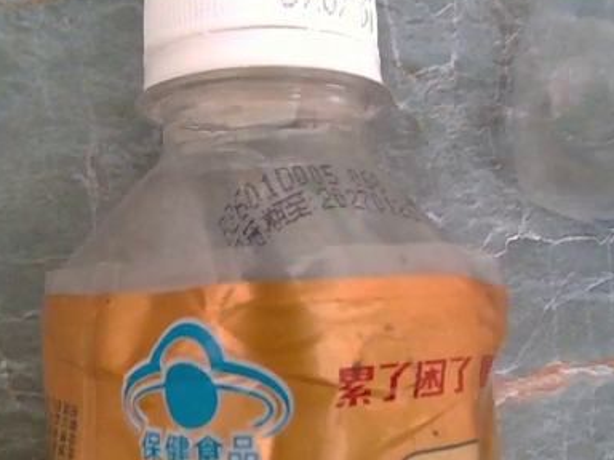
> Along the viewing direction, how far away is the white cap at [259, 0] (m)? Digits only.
0.082
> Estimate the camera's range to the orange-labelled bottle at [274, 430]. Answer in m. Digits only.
0.061
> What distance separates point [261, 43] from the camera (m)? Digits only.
0.082
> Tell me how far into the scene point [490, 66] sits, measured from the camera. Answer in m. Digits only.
0.134
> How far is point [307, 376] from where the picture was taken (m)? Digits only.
0.062
